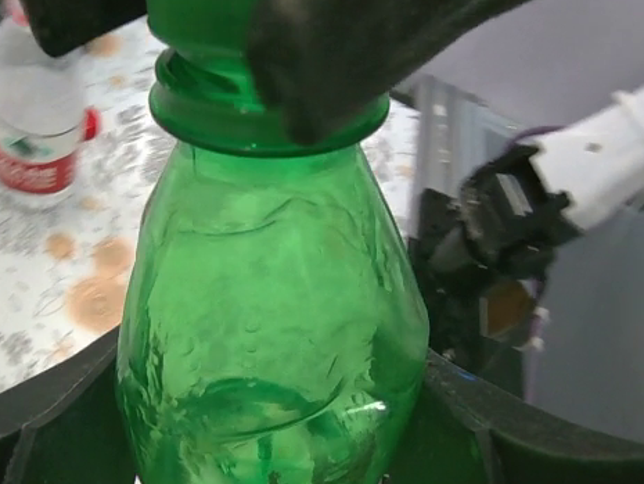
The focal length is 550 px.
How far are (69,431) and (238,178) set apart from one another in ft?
0.159

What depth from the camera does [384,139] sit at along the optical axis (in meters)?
0.609

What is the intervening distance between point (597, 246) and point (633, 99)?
313 millimetres

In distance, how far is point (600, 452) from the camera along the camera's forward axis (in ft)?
0.208

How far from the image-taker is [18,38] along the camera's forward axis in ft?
0.955

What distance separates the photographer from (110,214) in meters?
0.421

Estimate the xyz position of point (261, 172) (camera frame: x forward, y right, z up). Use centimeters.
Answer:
(7.6, -0.9, 1.0)

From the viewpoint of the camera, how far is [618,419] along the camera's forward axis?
529 mm

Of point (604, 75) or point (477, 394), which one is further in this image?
point (604, 75)

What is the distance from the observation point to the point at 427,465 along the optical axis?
0.098 meters

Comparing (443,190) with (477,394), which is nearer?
(477,394)

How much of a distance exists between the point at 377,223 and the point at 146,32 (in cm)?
54.0

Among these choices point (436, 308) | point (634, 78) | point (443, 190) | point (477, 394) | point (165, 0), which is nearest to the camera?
point (165, 0)

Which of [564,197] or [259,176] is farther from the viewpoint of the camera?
[564,197]

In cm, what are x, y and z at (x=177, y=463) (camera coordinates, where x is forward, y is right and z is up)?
(9.0, -2.5, -3.8)

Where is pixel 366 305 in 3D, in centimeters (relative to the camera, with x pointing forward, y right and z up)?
(8.6, 0.7, -1.0)

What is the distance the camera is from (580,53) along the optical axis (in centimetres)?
65.6

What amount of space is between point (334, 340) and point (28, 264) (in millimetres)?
359

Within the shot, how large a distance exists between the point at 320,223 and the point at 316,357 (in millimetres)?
20

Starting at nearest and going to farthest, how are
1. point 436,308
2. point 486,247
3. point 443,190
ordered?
point 486,247 < point 436,308 < point 443,190

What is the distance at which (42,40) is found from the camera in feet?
0.196

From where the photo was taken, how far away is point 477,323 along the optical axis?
1.657ft
